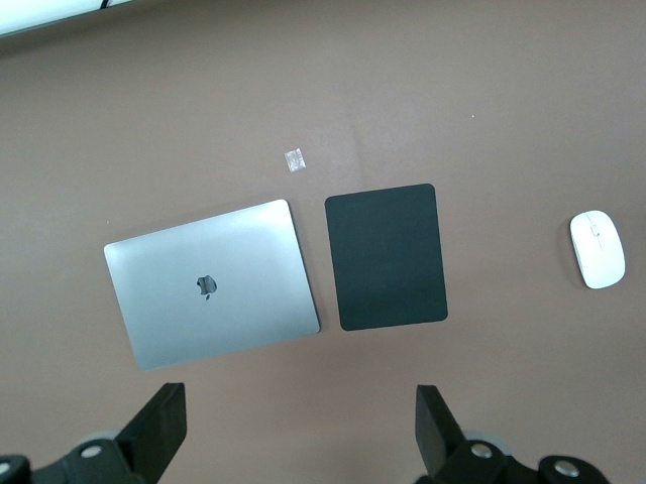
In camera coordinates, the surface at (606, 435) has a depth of 0.590 m.
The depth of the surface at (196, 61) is 0.581 m.
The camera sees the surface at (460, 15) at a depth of 0.548 m.
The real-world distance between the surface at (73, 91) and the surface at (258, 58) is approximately 0.295 m.
